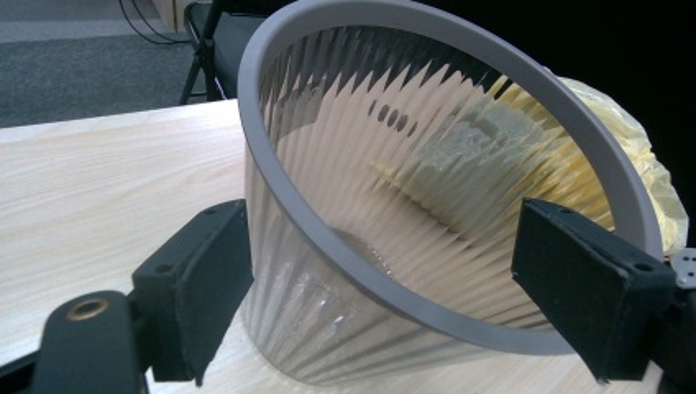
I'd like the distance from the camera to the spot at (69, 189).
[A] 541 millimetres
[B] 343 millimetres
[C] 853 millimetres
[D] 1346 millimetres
[B]
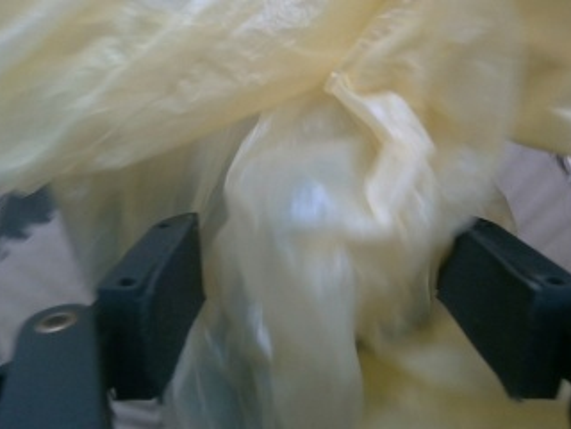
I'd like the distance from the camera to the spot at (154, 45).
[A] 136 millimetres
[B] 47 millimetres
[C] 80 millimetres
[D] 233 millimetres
[C]
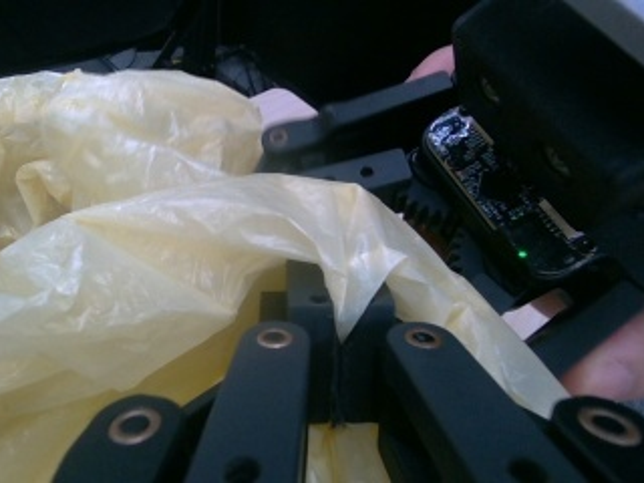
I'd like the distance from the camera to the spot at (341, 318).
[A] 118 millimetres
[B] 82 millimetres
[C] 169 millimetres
[B]
